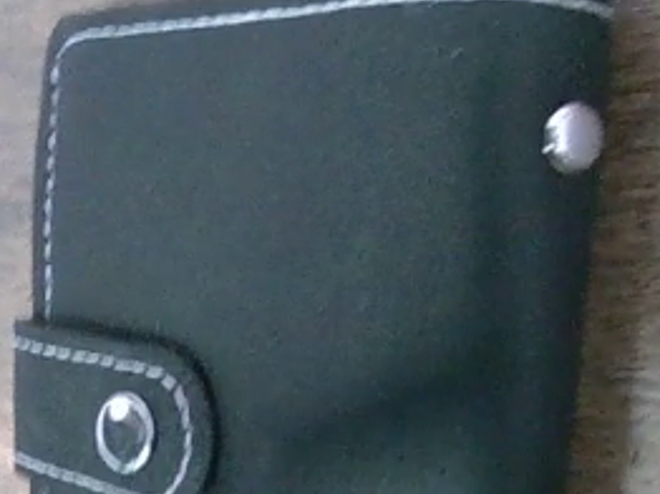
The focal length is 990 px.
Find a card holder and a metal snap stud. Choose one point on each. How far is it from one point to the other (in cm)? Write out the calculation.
Card holder: at (293, 354), depth: about 11.1 cm
Metal snap stud: at (127, 432), depth: about 12.4 cm
Offset across the image: about 2.4 cm
Depth offset = 12.4 - 11.1 = 1.3 cm
Straight-line distance = sqrt(offset across the image^2 + depth offset^2) = sqrt(2.4^2 + 1.3^2) = 2.7 cm
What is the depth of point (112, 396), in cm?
12.6
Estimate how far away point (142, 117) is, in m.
0.122
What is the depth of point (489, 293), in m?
0.098
